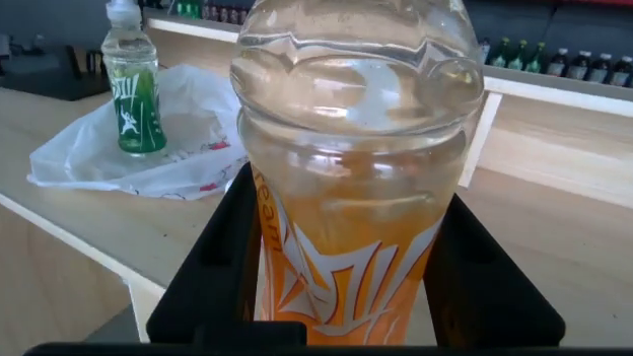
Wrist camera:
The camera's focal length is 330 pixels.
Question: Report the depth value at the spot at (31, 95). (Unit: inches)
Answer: It's roughly 31.2 inches from the lens.

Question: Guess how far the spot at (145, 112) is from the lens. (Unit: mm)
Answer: It's 534 millimetres away.

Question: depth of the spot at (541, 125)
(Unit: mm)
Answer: I'd say 573 millimetres.

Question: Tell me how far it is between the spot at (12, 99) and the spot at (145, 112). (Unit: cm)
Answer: Roughly 49.1 centimetres.

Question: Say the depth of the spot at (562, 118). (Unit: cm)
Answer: Estimated at 55.6 centimetres.

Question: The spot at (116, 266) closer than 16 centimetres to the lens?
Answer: No

